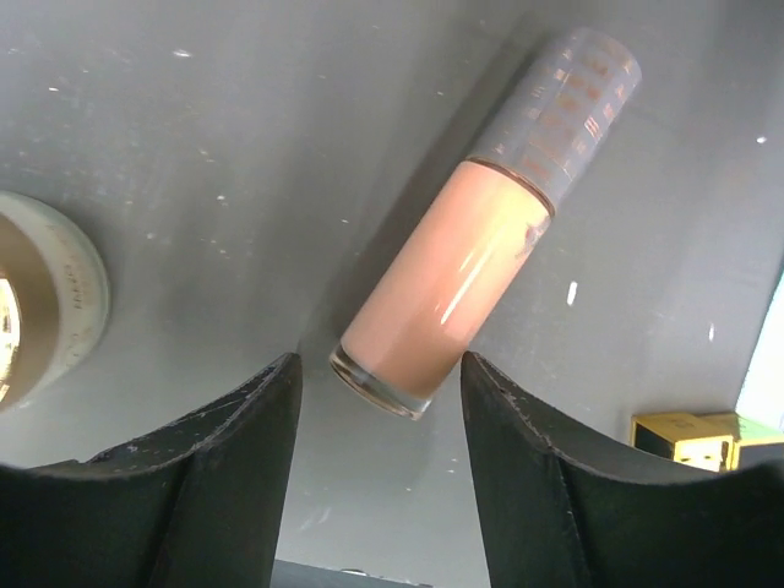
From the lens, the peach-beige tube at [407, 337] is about 12.6 cm away.
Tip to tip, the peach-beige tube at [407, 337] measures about 13.0 cm.
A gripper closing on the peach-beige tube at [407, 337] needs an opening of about 2.9 cm.
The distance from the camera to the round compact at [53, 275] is 11.0 cm.
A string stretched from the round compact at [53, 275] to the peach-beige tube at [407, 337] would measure 8.6 cm.
